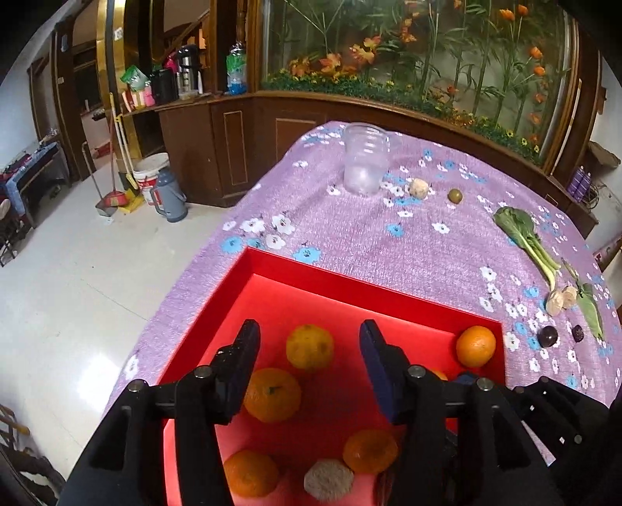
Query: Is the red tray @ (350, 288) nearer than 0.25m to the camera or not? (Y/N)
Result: Y.
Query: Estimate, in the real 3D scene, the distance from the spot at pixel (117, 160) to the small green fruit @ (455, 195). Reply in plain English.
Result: I'd say 2.225m.
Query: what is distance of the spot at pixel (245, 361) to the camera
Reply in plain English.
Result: Looks like 0.090m.
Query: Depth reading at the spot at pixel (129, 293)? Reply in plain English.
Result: Roughly 1.028m.
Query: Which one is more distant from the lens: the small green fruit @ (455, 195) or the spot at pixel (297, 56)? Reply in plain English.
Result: It's the spot at pixel (297, 56).
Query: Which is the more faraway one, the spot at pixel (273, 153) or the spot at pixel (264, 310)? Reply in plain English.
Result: The spot at pixel (273, 153) is more distant.
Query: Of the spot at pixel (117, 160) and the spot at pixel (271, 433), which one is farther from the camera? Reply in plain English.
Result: The spot at pixel (117, 160) is the farther one.
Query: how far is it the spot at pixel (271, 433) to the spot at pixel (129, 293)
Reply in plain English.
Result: 1.322m
